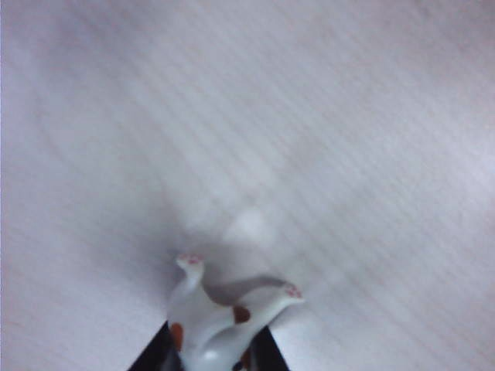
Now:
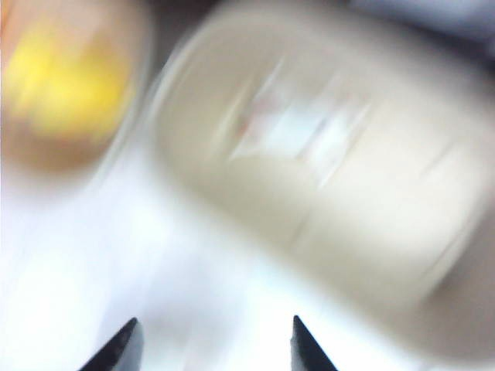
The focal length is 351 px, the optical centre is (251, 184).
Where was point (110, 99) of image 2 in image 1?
out of view
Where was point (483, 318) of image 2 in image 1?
out of view
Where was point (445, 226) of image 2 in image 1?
out of view
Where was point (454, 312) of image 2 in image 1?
out of view
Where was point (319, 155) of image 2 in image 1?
out of view
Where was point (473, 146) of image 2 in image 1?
out of view
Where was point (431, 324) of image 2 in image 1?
out of view
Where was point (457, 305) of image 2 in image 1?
out of view
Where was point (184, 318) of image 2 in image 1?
out of view
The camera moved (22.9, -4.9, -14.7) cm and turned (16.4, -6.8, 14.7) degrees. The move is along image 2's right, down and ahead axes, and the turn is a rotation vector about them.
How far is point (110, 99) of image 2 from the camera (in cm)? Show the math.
Match in image 1: out of view, so can't triangulate
Depth ≈ 18.2 cm
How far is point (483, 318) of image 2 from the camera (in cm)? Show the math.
Match in image 1: out of view, so can't triangulate
Depth ≈ 18.7 cm
